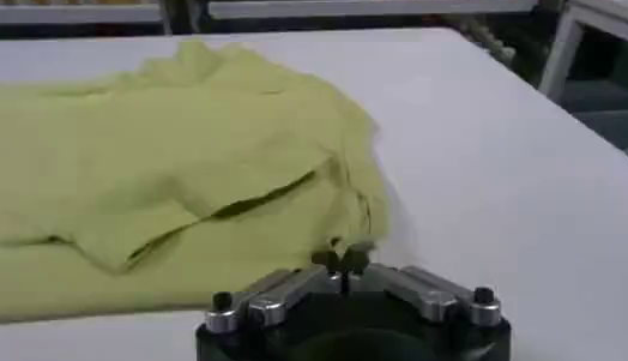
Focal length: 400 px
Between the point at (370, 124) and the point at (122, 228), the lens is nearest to the point at (122, 228).
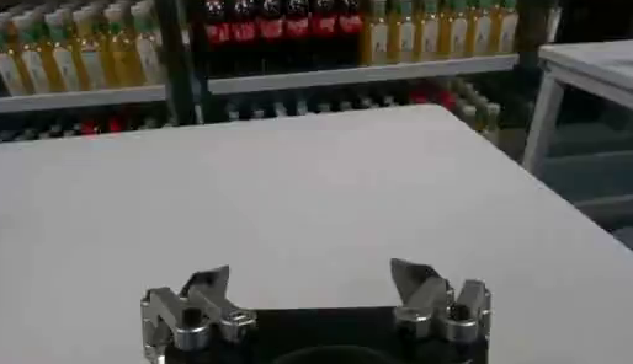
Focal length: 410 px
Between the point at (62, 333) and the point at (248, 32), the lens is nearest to the point at (62, 333).
